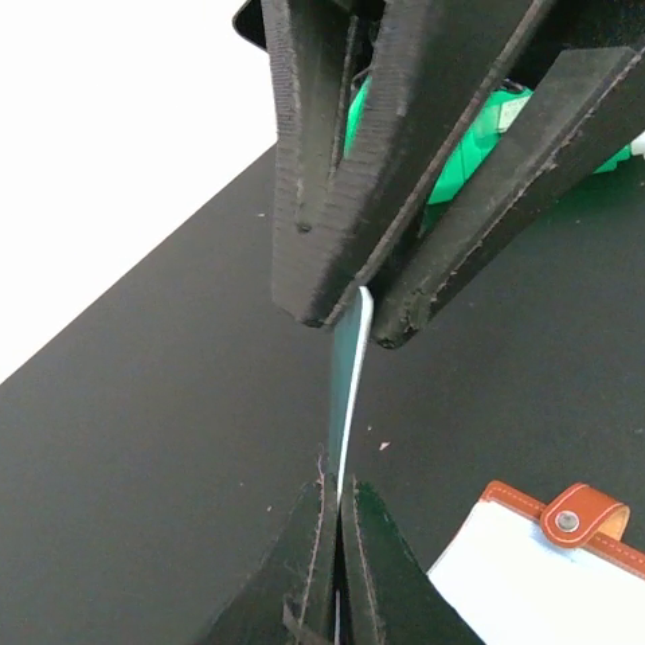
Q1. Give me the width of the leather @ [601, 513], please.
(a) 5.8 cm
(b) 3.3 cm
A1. b

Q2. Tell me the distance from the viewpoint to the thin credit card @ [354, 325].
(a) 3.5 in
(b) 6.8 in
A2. a

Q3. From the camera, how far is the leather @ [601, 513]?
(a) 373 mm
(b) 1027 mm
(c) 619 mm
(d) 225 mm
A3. d

